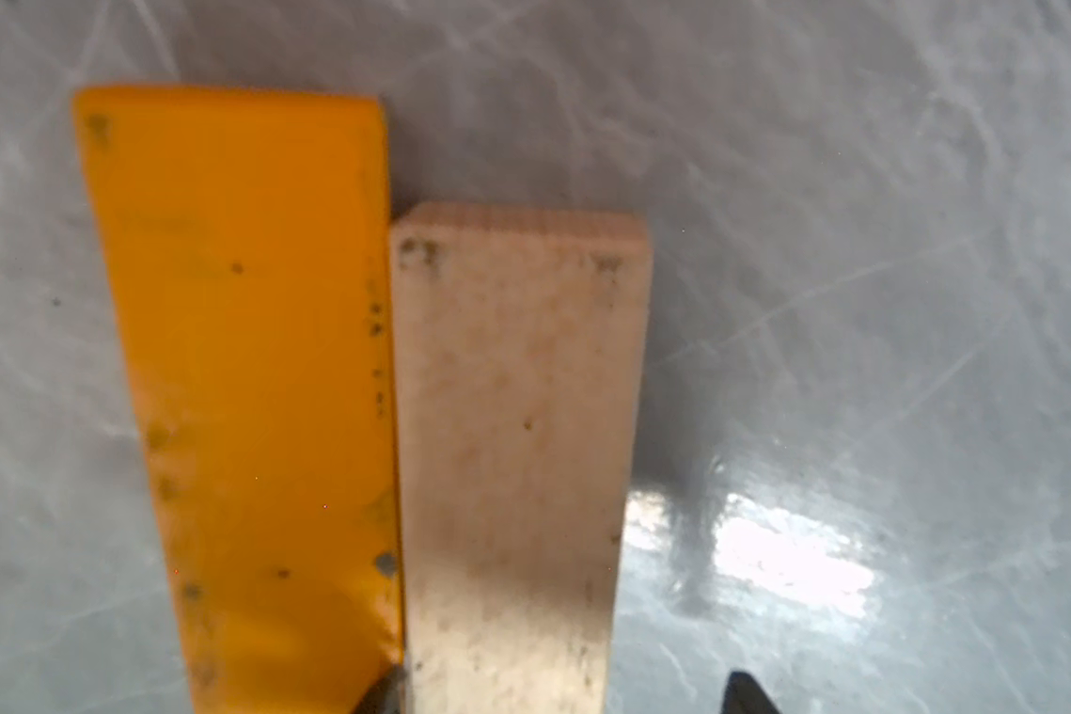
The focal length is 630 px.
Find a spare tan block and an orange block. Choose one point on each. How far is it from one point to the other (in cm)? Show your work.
Spare tan block: at (516, 481), depth: about 7.9 cm
Orange block: at (252, 402), depth: about 7.5 cm
Offset across the image: about 3.2 cm
Depth offset = 7.9 - 7.5 = 0.4 cm
Total distance = sqrt(offset across the image^2 + depth offset^2) = sqrt(3.2^2 + 0.4^2) = 3.2 cm
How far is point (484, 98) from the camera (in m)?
0.076
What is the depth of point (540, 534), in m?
0.081
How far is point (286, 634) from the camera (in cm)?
8.7
